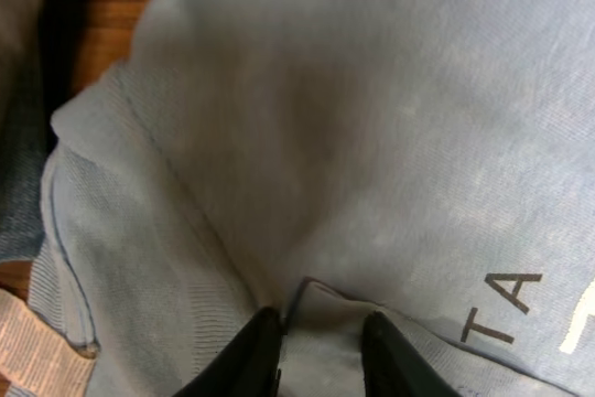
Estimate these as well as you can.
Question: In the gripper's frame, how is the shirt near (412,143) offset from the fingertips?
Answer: 0.9 in right, then 1.8 in up, then 0.6 in forward

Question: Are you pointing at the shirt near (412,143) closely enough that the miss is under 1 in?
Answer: no

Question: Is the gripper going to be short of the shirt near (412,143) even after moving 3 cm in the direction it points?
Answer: no

